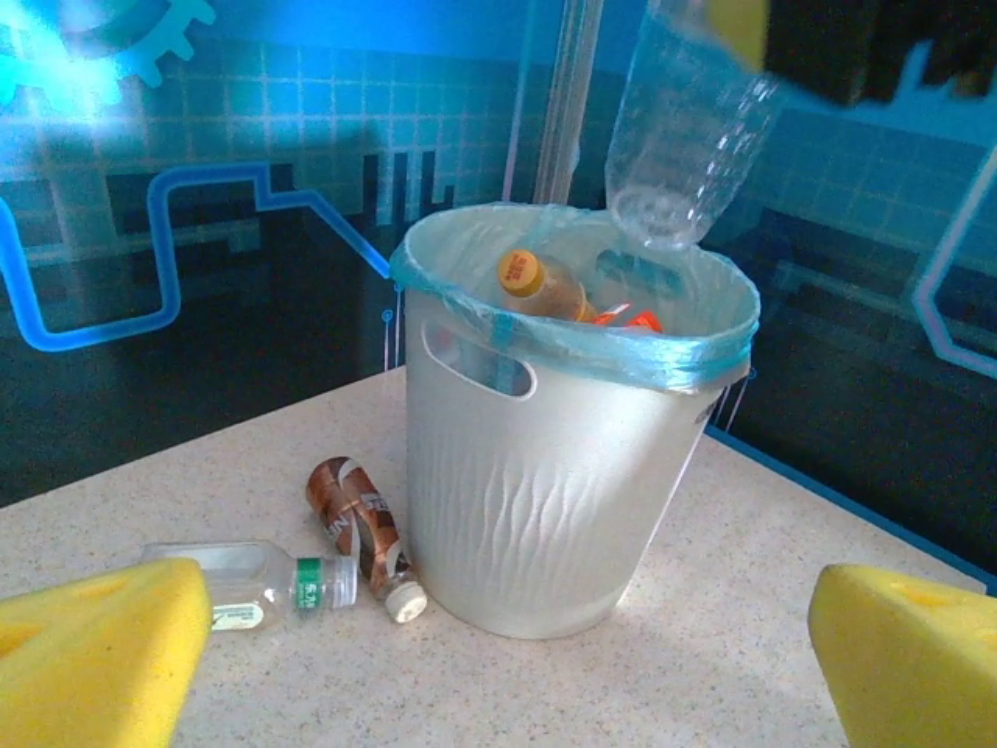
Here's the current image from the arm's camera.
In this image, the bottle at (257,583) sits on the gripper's left.
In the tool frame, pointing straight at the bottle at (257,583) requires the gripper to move down.
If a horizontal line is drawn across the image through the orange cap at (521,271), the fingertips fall below it.
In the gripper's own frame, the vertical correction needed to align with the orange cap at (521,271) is 2 in down.
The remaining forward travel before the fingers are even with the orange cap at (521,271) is 13 in.
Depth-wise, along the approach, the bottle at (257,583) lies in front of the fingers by 11 in.
